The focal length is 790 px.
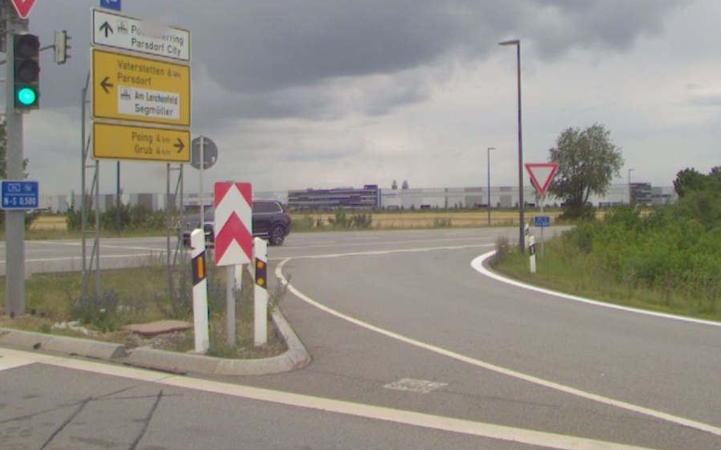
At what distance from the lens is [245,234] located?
7.67 meters

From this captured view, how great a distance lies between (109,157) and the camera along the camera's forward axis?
490 inches

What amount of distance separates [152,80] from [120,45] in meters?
0.80

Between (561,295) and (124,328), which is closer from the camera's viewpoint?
(124,328)

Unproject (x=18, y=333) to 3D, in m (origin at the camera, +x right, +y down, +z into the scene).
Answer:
(-3.56, 1.09, 8.21)

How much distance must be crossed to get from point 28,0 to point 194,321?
4.69m

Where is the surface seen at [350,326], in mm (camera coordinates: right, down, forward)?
(-122, 1163, 9510)

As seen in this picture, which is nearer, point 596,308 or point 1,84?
point 1,84

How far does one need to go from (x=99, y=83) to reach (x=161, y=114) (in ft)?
4.33

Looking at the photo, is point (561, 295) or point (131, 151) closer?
point (131, 151)

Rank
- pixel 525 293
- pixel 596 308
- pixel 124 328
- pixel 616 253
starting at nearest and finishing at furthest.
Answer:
pixel 124 328 < pixel 596 308 < pixel 525 293 < pixel 616 253

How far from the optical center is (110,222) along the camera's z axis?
4359 cm

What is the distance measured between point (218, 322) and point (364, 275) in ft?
31.4

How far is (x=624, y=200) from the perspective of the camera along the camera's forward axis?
1296 inches

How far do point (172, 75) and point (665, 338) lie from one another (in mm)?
8737

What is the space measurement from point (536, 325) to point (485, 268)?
1239cm

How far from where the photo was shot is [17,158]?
132 ft

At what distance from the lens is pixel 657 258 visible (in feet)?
60.8

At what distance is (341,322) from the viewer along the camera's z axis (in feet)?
32.6

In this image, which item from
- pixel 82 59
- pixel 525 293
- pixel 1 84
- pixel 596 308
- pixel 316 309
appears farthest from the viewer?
pixel 525 293

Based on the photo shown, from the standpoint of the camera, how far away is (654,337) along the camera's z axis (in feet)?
31.7

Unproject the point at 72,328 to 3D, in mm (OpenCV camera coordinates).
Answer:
(-3009, 1031, 8253)

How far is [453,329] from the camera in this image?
971 cm
